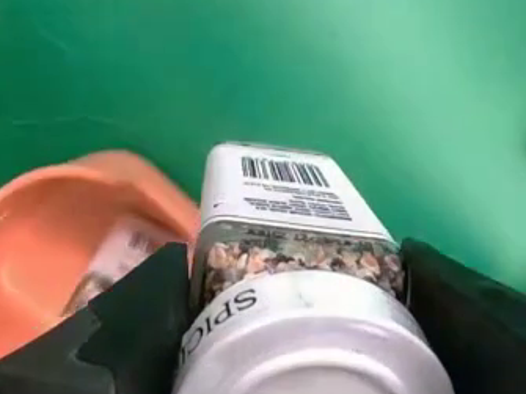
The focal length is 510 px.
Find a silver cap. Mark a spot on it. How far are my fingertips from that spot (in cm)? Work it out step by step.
Where the fingertips would meet: at (293, 261), depth ~ 10.9 cm
Silver cap: at (313, 377), depth ~ 7.3 cm
Ahead = object depth - fingertip depth = 7.3 - 10.9 = -3.6 cm
Right of the fingertips ~ -0.1 cm
Down from the fingertips ~ 1.1 cm
Distance = sqrt(ahead**2 + right**2 + down**2) = sqrt((-3.6)**2 + (-0.1)**2 + 1.1**2) = 3.8 cm
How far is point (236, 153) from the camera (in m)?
0.153
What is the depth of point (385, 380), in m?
0.073
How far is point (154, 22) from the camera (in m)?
0.245
